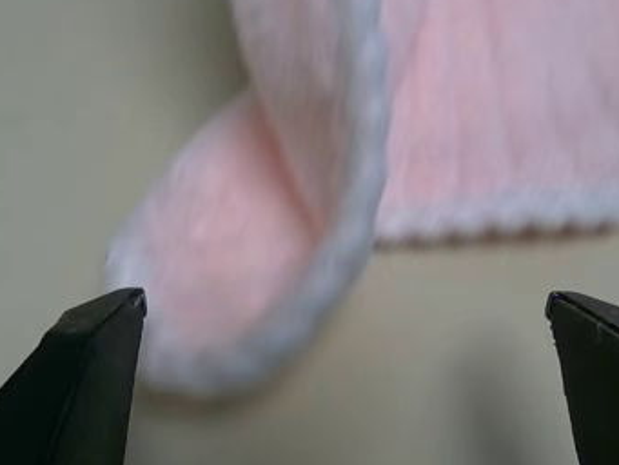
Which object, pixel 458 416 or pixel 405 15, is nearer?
pixel 458 416

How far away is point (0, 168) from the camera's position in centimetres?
21.5

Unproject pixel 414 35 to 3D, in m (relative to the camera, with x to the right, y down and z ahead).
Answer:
(0.033, -0.062, 0.230)

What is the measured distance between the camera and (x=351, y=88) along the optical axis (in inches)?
5.96

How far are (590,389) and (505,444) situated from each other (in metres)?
0.057

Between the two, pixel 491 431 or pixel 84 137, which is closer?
pixel 491 431

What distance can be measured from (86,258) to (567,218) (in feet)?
0.416

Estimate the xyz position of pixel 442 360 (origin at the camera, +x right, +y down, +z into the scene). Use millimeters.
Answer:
(31, 30, 170)

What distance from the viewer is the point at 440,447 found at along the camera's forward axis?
15.9cm

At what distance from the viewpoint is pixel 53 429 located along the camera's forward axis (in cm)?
8.1

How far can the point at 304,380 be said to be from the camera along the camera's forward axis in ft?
0.558

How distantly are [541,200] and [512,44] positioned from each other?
65 mm

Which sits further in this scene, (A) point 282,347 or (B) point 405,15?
(B) point 405,15

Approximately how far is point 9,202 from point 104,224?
0.031 m

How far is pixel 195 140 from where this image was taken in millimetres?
210

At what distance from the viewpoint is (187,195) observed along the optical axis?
198mm

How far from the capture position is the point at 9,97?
232 mm

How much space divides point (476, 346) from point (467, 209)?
3.7 cm

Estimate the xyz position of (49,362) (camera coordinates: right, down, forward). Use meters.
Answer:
(-0.034, 0.017, 0.092)

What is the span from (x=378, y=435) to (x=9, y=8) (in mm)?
204

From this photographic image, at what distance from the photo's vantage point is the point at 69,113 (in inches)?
8.90
